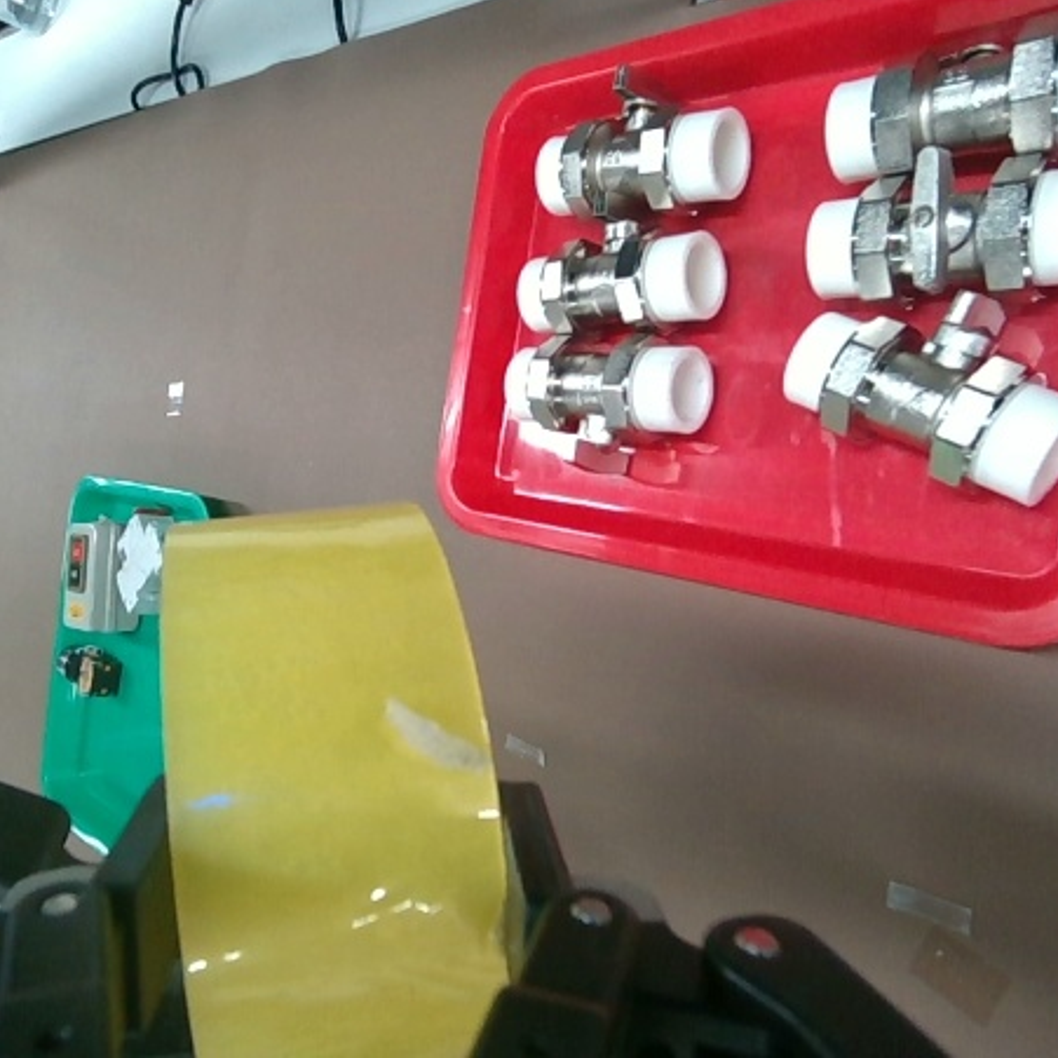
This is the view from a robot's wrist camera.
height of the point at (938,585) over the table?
around 0.019 m
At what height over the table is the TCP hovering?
around 0.302 m
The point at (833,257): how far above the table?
around 0.048 m
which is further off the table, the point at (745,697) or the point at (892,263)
the point at (892,263)
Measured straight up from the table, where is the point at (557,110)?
around 0.020 m
